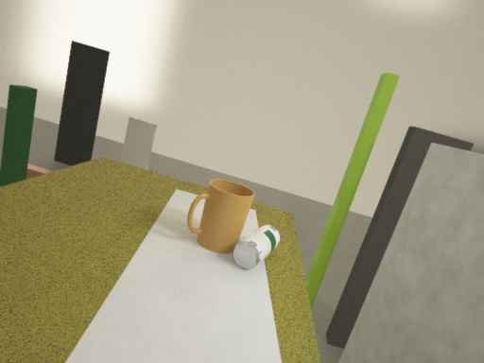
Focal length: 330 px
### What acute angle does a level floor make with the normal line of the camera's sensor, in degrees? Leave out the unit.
14

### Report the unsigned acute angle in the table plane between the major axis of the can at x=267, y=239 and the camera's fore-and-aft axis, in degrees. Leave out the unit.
21

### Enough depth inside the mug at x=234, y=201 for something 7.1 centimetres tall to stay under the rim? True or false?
True

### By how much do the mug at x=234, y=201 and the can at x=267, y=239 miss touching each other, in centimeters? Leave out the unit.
1.1

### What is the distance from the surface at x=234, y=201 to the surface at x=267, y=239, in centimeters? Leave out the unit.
10.5

